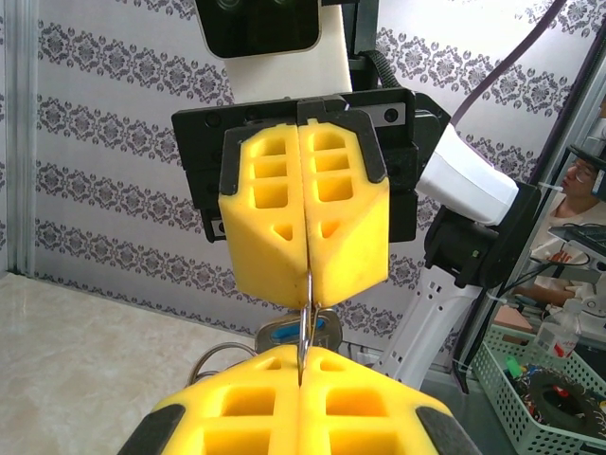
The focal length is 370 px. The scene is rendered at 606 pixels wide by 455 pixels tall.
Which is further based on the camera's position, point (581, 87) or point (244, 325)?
point (244, 325)

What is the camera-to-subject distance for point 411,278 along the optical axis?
0.79 meters

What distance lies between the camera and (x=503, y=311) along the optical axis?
1029mm

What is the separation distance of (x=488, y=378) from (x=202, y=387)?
0.88 metres

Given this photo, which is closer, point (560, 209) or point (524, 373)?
point (560, 209)

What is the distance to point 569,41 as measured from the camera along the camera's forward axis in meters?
0.63

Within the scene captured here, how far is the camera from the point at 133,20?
0.68 m

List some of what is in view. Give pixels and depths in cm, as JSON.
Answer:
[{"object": "green basket", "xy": [530, 378], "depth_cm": 74.0}]

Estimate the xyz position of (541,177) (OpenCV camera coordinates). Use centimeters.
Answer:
(45.6, -9.9, 68.8)

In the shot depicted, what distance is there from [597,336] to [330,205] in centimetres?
145.1

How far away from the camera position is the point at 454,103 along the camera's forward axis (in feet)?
2.24

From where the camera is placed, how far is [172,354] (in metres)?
0.69

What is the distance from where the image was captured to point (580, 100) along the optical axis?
2.086 feet

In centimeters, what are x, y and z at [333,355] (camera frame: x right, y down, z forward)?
(0.8, 2.8, 8.4)

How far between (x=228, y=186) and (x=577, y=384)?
94.6 cm

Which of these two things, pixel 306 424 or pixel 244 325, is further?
pixel 244 325

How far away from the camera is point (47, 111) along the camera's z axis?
0.74 meters

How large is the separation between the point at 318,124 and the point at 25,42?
2.686ft
